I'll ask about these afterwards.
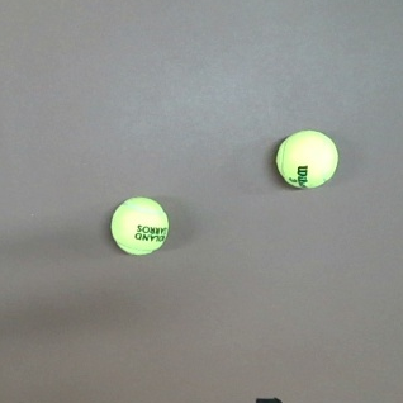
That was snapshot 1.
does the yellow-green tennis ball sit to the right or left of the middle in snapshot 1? left
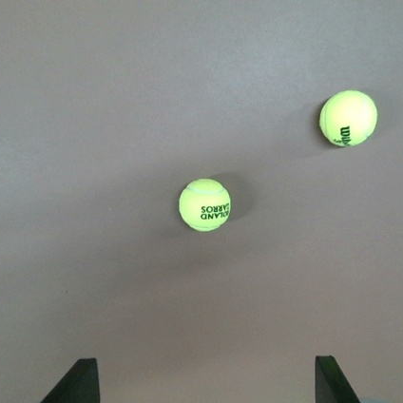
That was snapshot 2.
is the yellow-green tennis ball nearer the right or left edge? right
